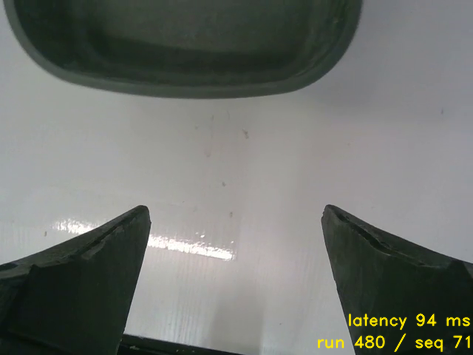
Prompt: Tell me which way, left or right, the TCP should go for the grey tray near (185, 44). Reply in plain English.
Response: The grey tray near (185, 44) is positioned to the gripper's left.

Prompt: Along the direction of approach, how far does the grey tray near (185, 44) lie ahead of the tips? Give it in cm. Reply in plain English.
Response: The grey tray near (185, 44) lies ahead of the gripper tips, along the gripper axis, by 17.6 cm.

